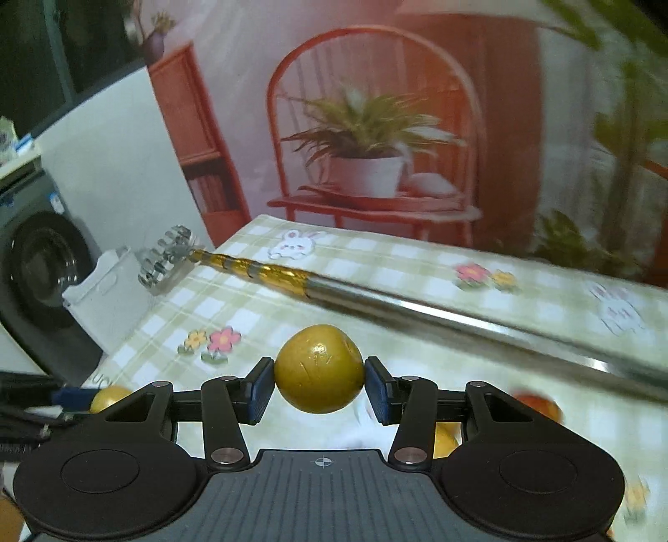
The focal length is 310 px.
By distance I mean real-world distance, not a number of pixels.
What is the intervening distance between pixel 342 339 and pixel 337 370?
0.015m

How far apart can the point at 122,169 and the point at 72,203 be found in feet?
1.041

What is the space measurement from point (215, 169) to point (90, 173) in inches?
31.95

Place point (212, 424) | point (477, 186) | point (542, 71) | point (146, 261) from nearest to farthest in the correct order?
point (212, 424) < point (542, 71) < point (477, 186) < point (146, 261)

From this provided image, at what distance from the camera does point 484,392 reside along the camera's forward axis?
81mm

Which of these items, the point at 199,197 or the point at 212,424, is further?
the point at 199,197

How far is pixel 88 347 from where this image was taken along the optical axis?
3.288 ft

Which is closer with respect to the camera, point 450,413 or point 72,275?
point 450,413

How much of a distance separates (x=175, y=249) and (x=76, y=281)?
907 mm

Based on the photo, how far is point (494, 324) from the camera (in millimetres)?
251

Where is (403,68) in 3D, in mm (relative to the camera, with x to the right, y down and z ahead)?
(128, -360, 396)

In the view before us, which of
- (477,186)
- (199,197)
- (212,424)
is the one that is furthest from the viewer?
(199,197)

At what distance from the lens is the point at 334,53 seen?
0.419 m

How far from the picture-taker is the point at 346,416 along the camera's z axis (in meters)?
0.246

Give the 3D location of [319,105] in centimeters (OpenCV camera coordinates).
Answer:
(-0.7, -34.4, 50.2)

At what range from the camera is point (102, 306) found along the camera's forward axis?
35.48 inches

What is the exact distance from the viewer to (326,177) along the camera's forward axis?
0.609m

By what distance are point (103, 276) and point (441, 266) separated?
1091mm

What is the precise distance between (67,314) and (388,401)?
1278 millimetres

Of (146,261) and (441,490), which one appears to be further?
(146,261)

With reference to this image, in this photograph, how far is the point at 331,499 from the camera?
0.047 m

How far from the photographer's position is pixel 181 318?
1.270 feet

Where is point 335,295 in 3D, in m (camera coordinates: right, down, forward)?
(0.012, 0.004, 0.337)
